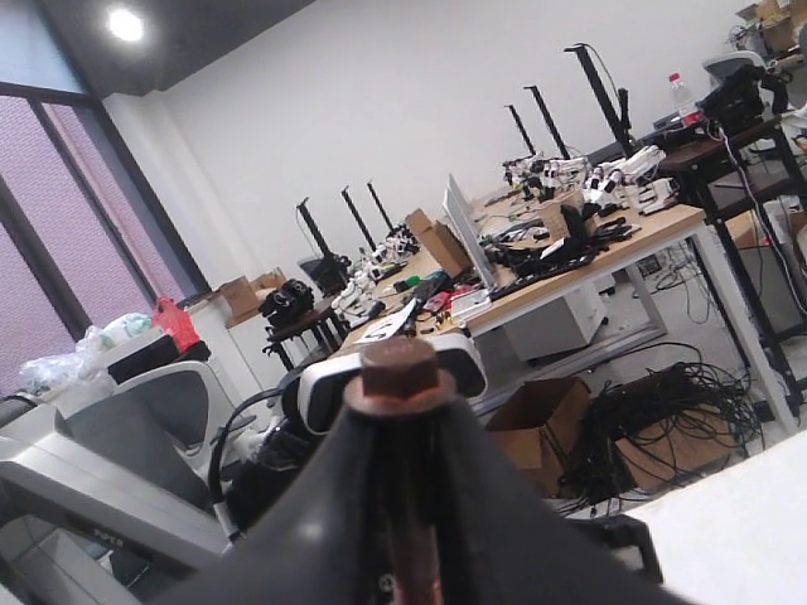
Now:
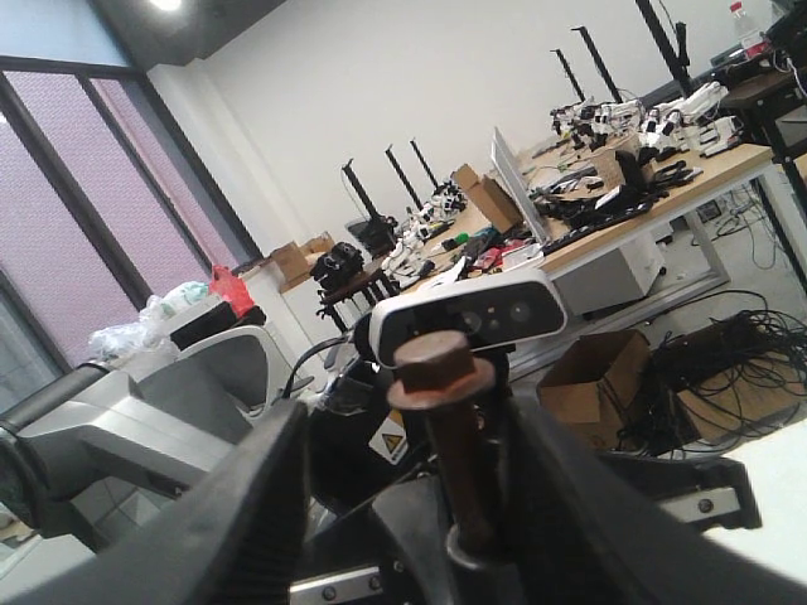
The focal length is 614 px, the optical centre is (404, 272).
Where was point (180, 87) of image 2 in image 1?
[137, 118]
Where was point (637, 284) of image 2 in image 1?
[580, 332]
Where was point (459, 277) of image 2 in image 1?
[408, 320]
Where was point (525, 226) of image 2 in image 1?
[474, 272]
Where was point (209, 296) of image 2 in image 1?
[152, 329]
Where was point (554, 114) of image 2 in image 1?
[506, 165]
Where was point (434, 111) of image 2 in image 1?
[391, 155]
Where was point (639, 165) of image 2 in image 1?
[583, 219]
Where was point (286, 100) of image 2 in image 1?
[245, 135]
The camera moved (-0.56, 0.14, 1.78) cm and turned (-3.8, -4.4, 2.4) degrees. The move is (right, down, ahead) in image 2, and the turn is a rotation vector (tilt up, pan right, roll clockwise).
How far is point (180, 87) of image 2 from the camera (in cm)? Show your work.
Match in image 1: (137, 118)
Lens distortion: small
Without the rotation = (137, 118) rotated by (3.8, 4.4, -2.4) degrees = (180, 90)
Disparity in y = 90 - 87 = 3 px, too small to triangulate
Depth by eye ~ 497.6 cm
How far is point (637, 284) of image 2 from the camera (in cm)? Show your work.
Match in image 1: (580, 332)
Lens distortion: small
Without the rotation = (580, 332) rotated by (3.8, 4.4, -2.4) degrees = (633, 284)
Disparity in x = 633 - 637 = -4 px, too small to triangulate
Depth by eye ~ 292.8 cm
